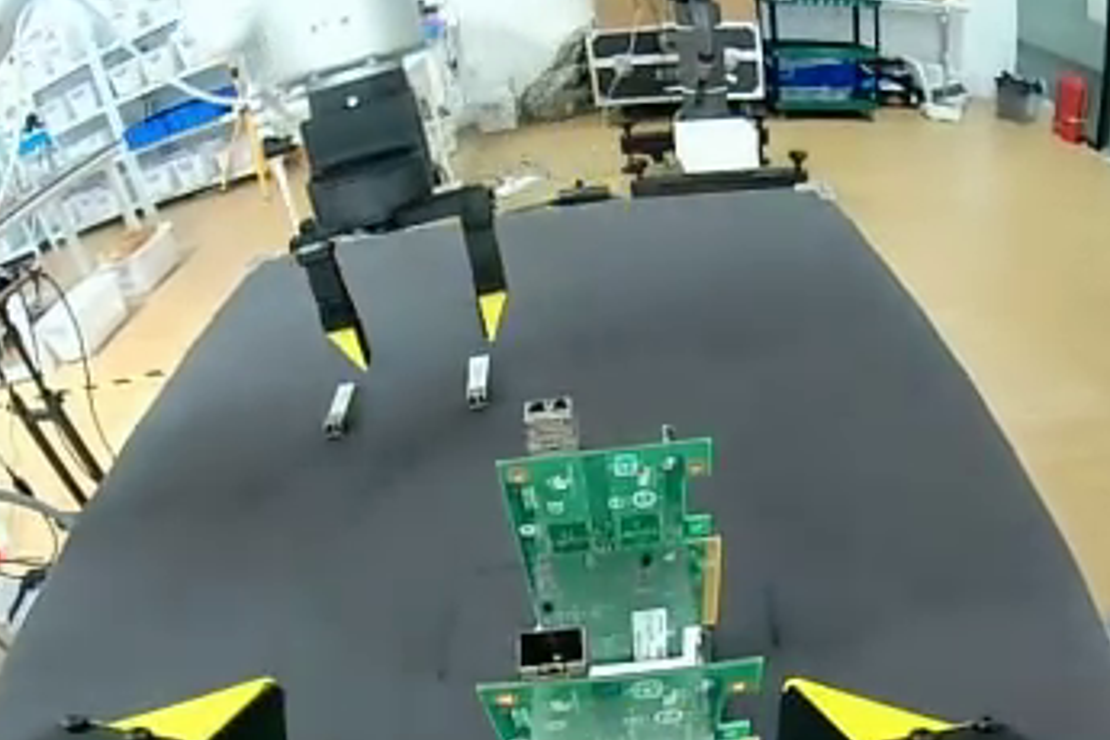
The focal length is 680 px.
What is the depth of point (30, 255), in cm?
404.8
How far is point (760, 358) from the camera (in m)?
0.47
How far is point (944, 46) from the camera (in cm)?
320.3
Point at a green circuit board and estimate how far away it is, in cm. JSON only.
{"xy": [616, 548], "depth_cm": 22.2}
